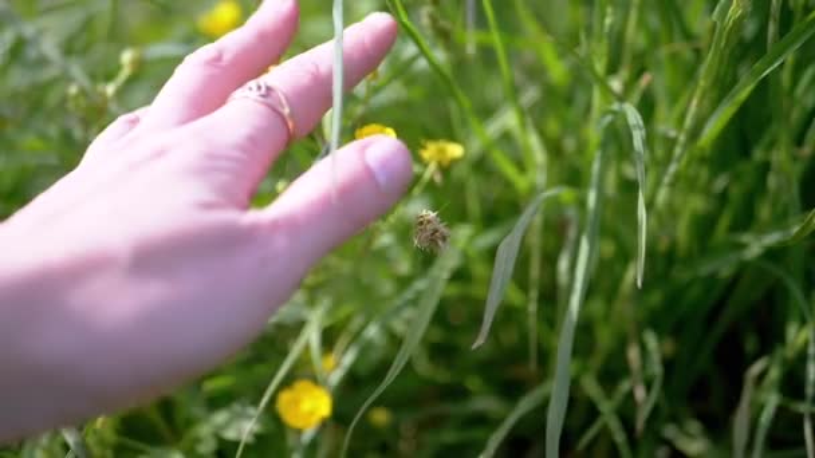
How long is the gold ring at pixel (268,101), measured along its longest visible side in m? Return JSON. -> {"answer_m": 0.020}
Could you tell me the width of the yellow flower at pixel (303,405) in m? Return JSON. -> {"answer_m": 0.021}
